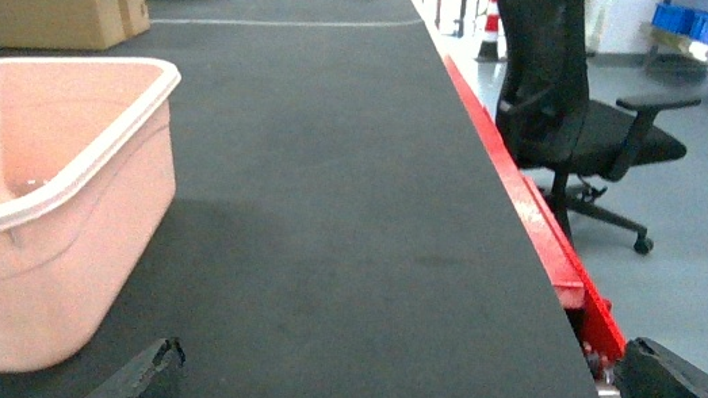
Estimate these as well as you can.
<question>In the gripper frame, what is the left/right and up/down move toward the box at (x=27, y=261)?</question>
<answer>7.9 inches to the left; 4.2 inches down</answer>
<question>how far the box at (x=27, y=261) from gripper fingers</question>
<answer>11.7 inches</answer>
